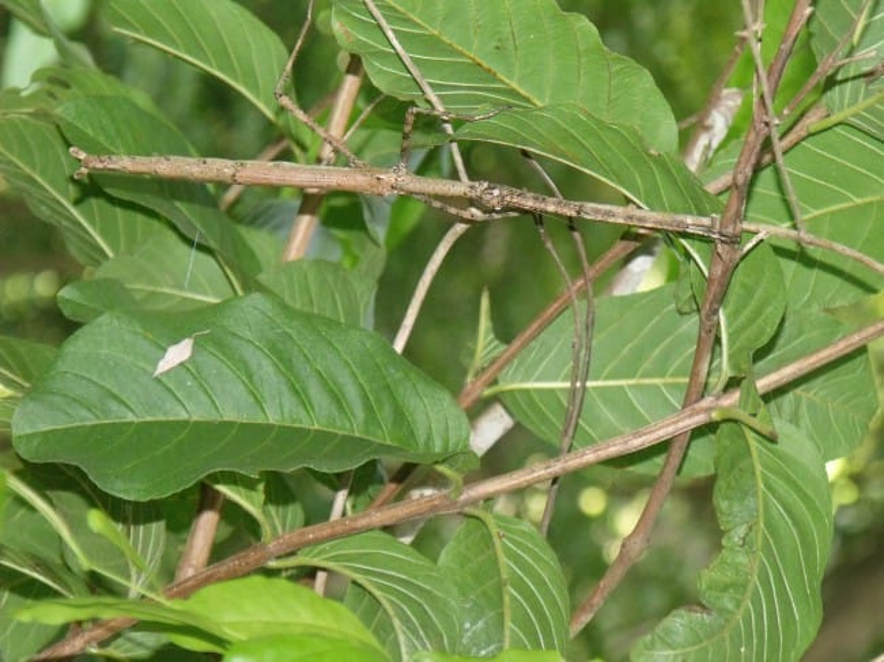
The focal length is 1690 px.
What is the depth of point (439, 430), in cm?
41.9
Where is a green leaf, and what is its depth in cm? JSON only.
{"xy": [229, 397], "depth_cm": 39.7}
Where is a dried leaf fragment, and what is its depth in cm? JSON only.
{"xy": [176, 355], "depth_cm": 39.4}
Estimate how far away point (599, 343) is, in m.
0.462
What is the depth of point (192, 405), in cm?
39.6
